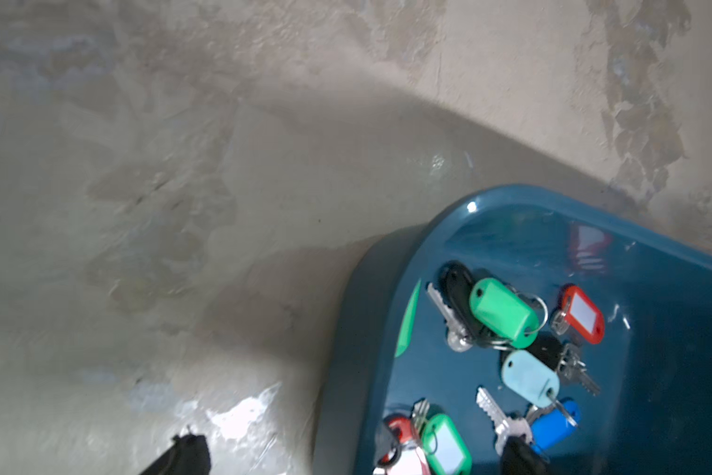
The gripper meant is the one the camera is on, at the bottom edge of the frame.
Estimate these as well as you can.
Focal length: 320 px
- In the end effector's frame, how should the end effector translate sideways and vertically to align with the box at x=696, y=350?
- 21.4 centimetres right / 4.1 centimetres down
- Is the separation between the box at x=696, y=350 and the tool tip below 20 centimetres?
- No
